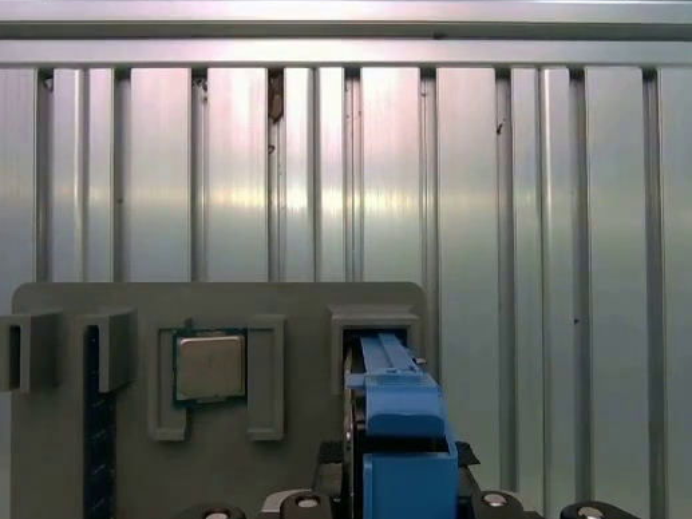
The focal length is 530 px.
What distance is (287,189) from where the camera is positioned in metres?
0.278

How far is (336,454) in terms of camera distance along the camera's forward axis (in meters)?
0.150

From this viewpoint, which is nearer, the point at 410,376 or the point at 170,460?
the point at 410,376

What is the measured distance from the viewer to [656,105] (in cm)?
27.9

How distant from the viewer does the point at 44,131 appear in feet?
0.926

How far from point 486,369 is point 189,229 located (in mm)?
171

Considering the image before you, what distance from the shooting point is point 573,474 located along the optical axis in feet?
0.903

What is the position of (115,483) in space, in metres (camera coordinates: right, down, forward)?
(-0.115, 0.112, 0.266)

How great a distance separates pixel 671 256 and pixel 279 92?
0.227 meters

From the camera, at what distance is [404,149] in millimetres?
278

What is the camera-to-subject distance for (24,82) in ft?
0.916

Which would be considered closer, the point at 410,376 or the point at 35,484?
the point at 410,376

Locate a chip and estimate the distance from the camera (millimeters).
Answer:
[209,365], 258 millimeters

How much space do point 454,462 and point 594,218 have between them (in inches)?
8.15

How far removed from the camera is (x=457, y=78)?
0.279 m

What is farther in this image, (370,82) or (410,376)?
(370,82)

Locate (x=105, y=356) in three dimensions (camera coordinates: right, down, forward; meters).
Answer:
(-0.110, 0.044, 0.245)

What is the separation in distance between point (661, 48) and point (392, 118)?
0.150 meters
